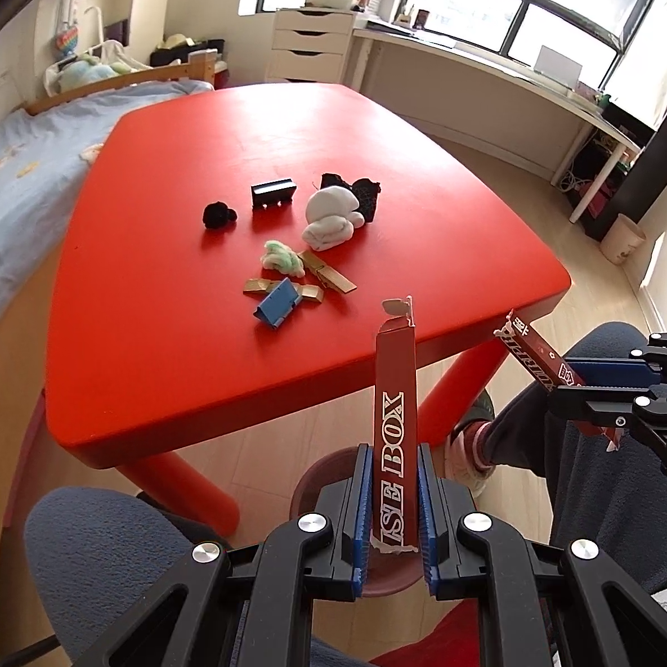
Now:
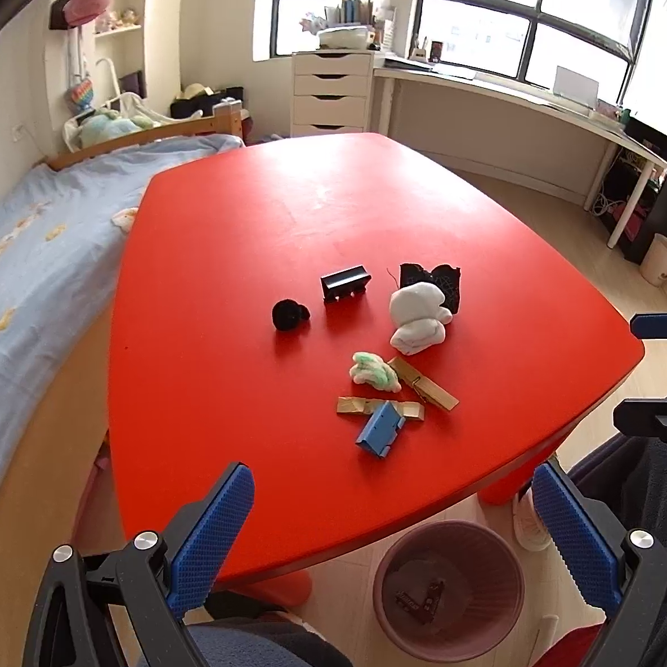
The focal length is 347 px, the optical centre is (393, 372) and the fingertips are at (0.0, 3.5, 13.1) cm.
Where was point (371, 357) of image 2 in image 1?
[280, 244]
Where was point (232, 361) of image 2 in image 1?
[163, 253]
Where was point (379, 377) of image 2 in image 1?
[283, 261]
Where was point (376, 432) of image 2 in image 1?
[272, 302]
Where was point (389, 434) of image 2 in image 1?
[284, 308]
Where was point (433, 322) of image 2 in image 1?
[341, 219]
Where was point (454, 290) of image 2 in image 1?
[371, 200]
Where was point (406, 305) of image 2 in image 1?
[319, 205]
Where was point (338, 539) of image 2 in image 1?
[224, 398]
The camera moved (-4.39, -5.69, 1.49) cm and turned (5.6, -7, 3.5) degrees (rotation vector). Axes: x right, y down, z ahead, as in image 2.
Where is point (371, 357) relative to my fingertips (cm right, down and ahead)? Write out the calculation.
Same point in image 1: (280, 244)
Lens distortion: too large to triangulate
Estimated depth ≈ 24.3 cm
Right of the camera = (x − centre x) × depth ÷ focal length = (371 − 393) × 24.3 ÷ 347 = -1.5 cm
Down from the camera = (y − centre y) × depth ÷ focal length = (357 − 372) × 24.3 ÷ 347 = -1.1 cm
Offset = (right, down, depth) − fingertips = (-1.5, -1.1, 24.3) − (0.0, 3.5, 13.1) = (-1.5, -4.6, 11.2) cm
Is that point where the fingertips would close? no
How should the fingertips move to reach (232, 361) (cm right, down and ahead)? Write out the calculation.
Same point in image 1: (163, 253)
Lens distortion: too large to triangulate
Estimated depth ≈ 24.9 cm
Right of the camera ≈ -12.5 cm
Down from the camera ≈ -0.9 cm
Offset = (right, down, depth) − fingertips = (-12.5, -0.9, 24.9) − (0.0, 3.5, 13.1) = (-12.5, -4.4, 11.8) cm
Is that point where the fingertips would close? no
